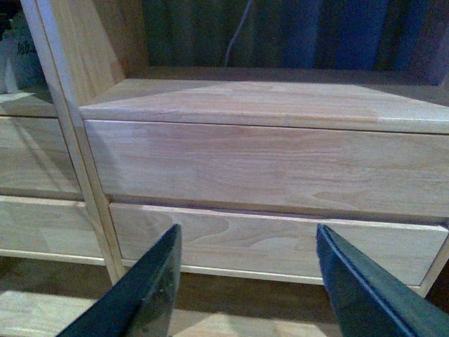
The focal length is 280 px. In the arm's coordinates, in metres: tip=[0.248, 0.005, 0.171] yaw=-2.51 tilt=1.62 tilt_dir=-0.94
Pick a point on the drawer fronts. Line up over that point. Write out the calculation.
Drawer fronts: at (266, 165)
Spot straight below the gripper: (245, 335)
Error right in the picture ≈ 0.047 m
Error up in the picture ≈ 0.276 m
Picture right, in the arm's axes = (cos(yaw), sin(yaw)) = (cos(-2.51), sin(-2.51)) = (-0.807, -0.590)
Picture up, in the arm's axes = (-sin(yaw), cos(yaw)) = (0.590, -0.807)
Move = error right · picture right + error up · picture up = 0.047 · (-0.807, -0.590) + 0.276 · (0.590, -0.807) = (0.125, -0.250) m
Goal = tip + move = (0.248, 0.005) + (0.125, -0.250) = (0.373, -0.245) m
Length of the move = √(0.125² + (-0.250)²) = 0.280 m
Lined up before the move (within 0.02 m)? 0.280 ≥ 0.02, so no
